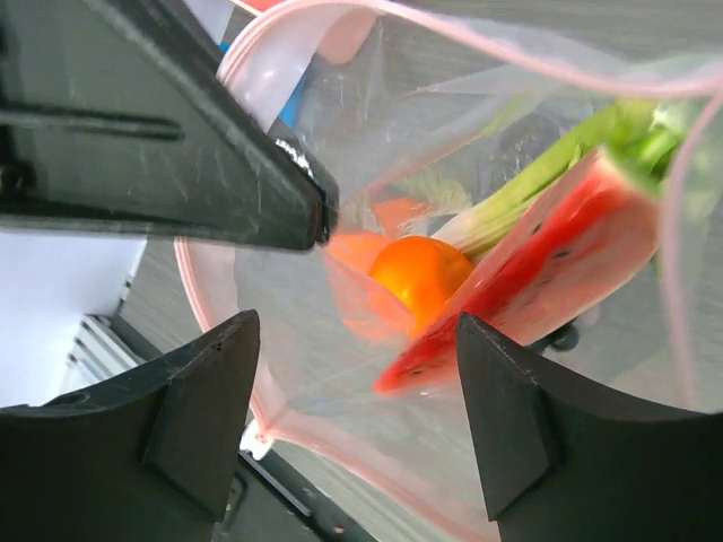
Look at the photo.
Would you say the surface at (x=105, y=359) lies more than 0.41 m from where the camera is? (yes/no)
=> Yes.
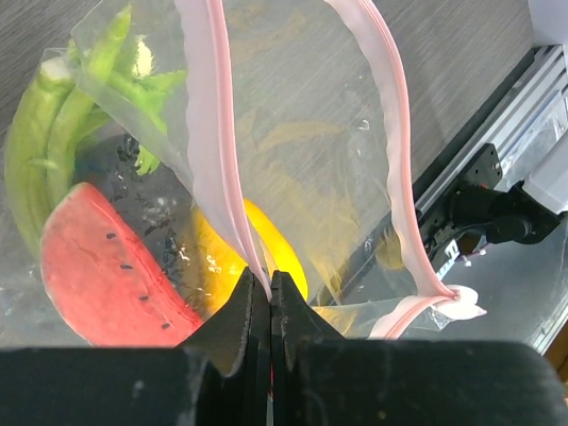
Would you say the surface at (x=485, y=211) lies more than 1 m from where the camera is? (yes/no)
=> No.
